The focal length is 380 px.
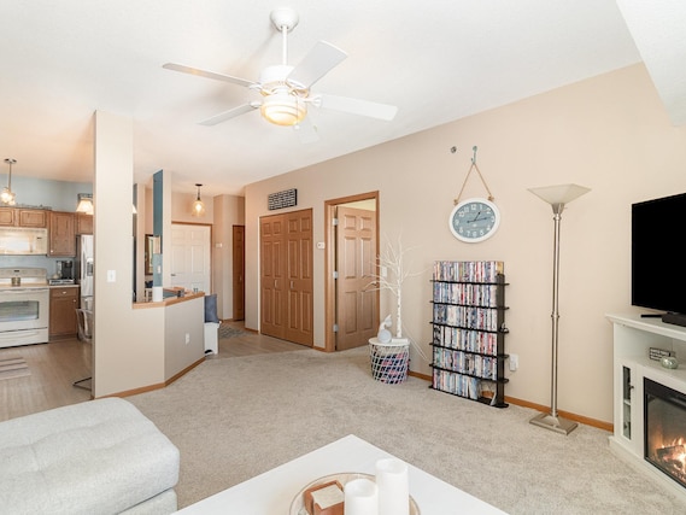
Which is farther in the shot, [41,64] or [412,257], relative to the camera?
[412,257]

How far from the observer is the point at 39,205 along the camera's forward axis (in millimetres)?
6020

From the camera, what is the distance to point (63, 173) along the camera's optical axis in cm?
571

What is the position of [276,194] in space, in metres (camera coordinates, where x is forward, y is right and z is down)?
(6.08, -1.09, -1.02)

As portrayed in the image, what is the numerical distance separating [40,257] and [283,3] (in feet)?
21.2

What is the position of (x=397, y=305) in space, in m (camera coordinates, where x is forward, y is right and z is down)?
(4.38, 0.62, 0.56)

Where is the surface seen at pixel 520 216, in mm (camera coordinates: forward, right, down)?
(3388, 1557, -361)

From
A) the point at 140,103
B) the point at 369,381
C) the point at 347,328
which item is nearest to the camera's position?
the point at 140,103

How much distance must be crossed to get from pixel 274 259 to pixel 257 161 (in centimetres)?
173

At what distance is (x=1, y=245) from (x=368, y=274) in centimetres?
574

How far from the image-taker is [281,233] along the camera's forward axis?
19.9ft

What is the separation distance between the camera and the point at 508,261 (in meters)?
3.47

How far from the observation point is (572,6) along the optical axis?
212 centimetres

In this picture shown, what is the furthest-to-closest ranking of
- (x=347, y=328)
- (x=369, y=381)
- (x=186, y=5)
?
(x=347, y=328) → (x=369, y=381) → (x=186, y=5)

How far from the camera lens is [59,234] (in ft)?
20.0

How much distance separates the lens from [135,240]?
252 inches

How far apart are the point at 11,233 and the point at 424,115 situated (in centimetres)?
648

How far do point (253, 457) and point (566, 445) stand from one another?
83.8 inches

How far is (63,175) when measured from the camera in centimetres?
587

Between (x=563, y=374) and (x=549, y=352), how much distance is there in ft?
0.62

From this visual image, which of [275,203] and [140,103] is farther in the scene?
[275,203]

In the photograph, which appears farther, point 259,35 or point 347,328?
point 347,328

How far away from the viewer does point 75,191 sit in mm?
6396
